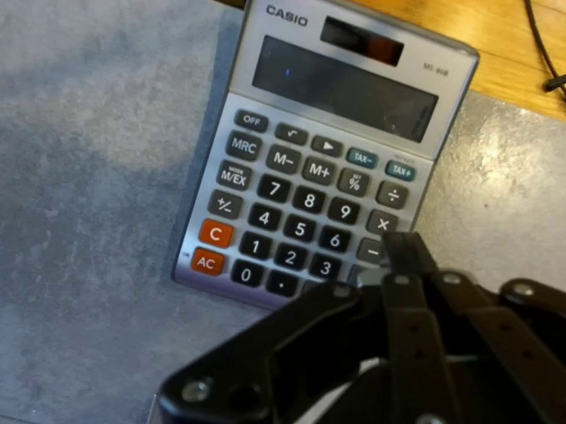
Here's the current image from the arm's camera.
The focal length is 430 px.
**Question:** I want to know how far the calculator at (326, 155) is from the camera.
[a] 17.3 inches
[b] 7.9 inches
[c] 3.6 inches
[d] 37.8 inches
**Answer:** b

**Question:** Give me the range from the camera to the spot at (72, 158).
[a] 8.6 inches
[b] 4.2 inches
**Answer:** a

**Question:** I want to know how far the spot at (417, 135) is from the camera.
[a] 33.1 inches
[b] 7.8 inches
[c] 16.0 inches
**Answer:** b

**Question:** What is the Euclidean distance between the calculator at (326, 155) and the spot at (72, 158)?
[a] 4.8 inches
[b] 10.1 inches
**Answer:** a

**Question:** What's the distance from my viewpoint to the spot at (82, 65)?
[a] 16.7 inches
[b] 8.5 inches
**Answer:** b

